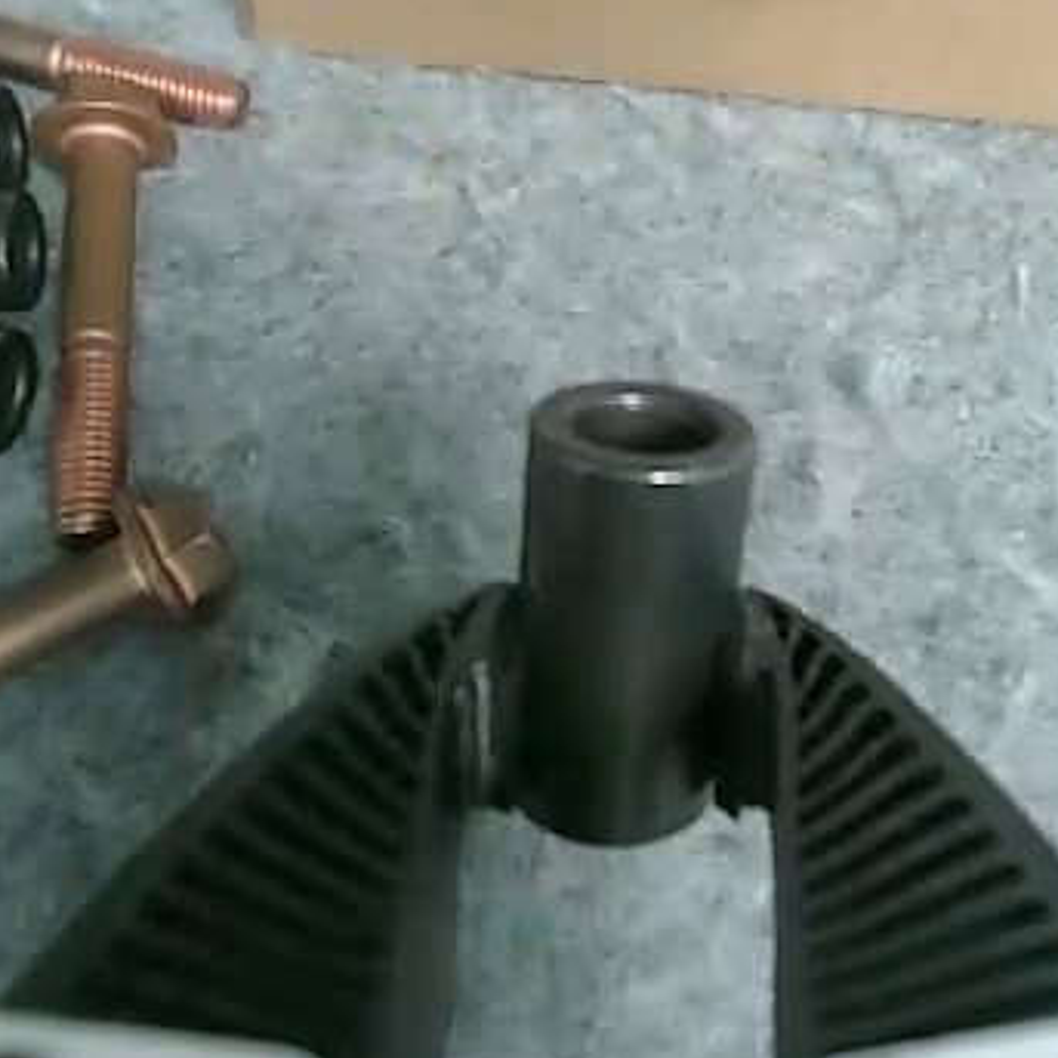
Not the length, the width: how wide is the black sleeve at (x=640, y=550), in cm?
=> 1.8 centimeters
Before I go further, how long is the black sleeve at (x=640, y=550)?
A: 7.0 centimeters
B: 4.2 centimeters
=> B: 4.2 centimeters
How far does the camera sit from the black sleeve at (x=640, y=550)?
A: 11.5 centimeters
B: 21.8 centimeters
=> A: 11.5 centimeters
